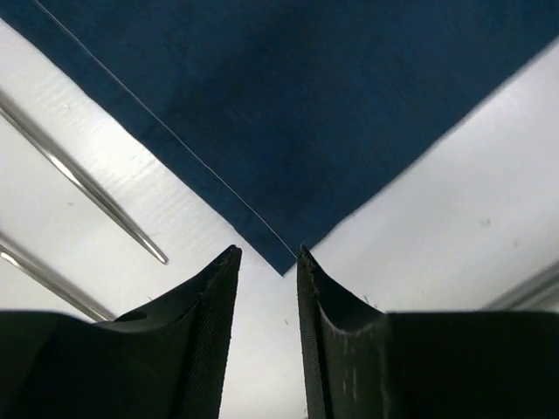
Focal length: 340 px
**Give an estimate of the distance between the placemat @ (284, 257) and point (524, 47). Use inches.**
Roughly 8.7 in.

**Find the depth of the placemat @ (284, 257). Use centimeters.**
It's about 26.8 cm away.

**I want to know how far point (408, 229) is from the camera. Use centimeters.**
27.5 cm or so.

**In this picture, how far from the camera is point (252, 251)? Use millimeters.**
Approximately 265 mm.

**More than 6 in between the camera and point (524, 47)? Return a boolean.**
true

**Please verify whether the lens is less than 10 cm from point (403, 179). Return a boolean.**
false

